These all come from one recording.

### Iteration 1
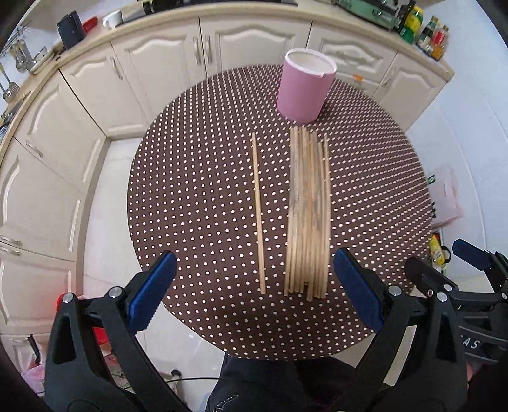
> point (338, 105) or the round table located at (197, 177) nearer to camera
the round table located at (197, 177)
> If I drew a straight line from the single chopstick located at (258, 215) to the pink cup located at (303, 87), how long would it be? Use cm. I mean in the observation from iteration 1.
~19.9 centimeters

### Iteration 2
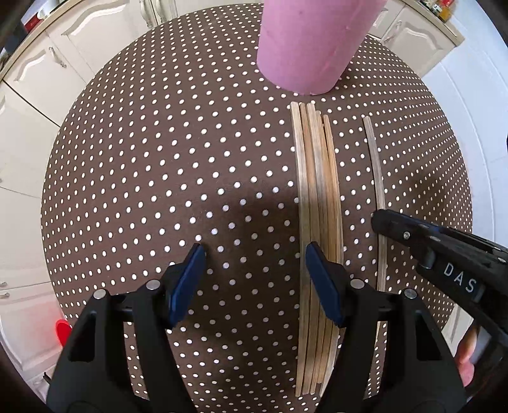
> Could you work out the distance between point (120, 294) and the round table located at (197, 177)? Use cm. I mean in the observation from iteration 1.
~22.5 centimeters
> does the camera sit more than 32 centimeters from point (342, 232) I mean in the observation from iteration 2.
no
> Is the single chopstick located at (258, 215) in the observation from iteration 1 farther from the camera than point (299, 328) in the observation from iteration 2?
yes
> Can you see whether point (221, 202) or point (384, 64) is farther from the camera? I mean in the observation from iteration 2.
point (384, 64)
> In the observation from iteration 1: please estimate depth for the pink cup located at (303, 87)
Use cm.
~25.1 centimeters
